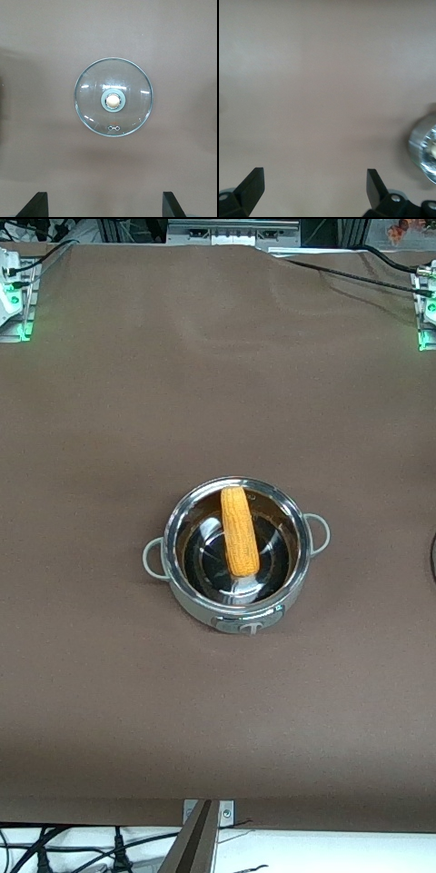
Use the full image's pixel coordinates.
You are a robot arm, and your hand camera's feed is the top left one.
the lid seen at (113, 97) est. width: 23.7 centimetres
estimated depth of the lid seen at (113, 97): 53.7 centimetres
